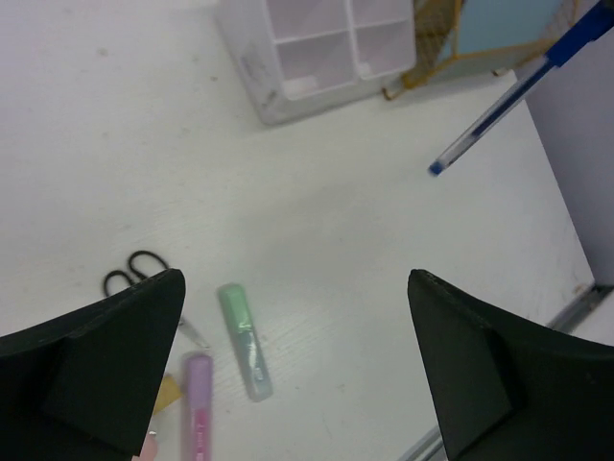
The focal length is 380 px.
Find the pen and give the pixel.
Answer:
[518,90]

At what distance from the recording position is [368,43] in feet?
1.459

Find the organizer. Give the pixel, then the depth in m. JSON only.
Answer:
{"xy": [317, 48], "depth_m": 0.395}

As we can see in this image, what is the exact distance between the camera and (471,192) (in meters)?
0.561

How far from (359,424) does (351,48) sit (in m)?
0.415

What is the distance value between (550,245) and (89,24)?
712 millimetres

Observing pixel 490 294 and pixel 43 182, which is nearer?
pixel 43 182

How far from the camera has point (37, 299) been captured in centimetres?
31.2

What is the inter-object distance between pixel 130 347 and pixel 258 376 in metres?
0.298

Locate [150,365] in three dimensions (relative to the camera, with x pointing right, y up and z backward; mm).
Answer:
(-51, -41, -119)

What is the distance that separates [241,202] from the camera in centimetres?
40.2

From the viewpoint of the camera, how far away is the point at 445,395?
110 mm

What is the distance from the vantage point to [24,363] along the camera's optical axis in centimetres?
6.7

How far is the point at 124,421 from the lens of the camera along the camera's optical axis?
0.102 m

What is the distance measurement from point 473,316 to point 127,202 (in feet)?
1.117

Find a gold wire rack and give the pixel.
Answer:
(436,42)

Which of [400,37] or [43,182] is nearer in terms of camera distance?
[43,182]

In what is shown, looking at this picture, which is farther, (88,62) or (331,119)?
(331,119)

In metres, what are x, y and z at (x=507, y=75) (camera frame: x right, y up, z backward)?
(0.344, 0.277, -0.644)

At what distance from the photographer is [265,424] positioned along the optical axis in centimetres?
38.1
